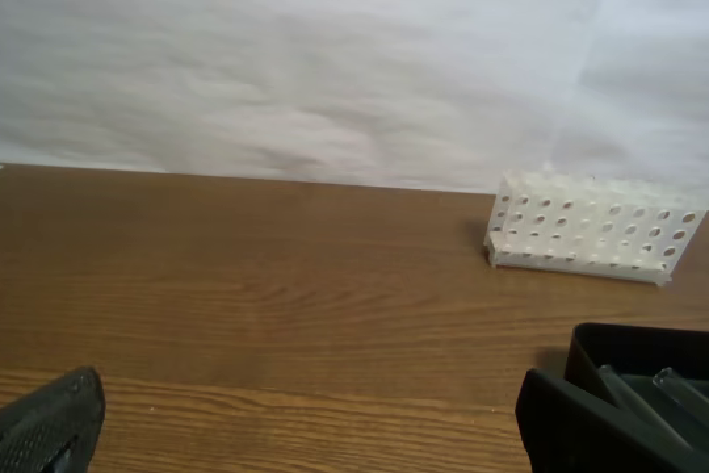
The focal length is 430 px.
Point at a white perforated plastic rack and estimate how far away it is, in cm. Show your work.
Pixel: (609, 229)
Opposite edges: (592, 274), (602, 181)
Apparent span = √((602 - 592)² + (274 - 181)²) = 94 px
Actual span ≈ 9.9 cm
Distance from the camera = focal length × actual span / apparent span = 430 × 9.9 / 94 = 45.3 cm
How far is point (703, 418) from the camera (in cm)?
29.8
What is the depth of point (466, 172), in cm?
61.3
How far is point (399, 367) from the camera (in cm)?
33.3
